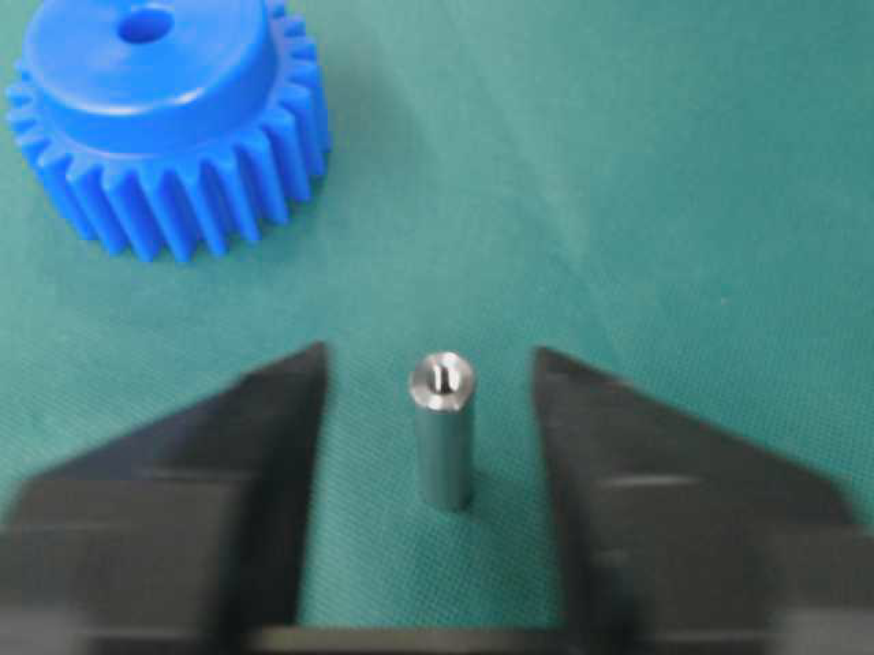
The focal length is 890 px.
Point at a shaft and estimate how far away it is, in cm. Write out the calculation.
Location: (440, 430)
Edge pixels: (415, 431), (473, 431)
Size in pixels = 473 - 415 = 58 px
Physical size ≈ 1.0 cm
Distance = focal length · physical size / size in pixels = 890 · 1.0 / 58 = 15.3 cm
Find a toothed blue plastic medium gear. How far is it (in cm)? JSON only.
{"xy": [171, 115], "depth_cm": 20.1}
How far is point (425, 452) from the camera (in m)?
0.168
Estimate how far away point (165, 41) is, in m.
0.209
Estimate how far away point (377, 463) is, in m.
0.197
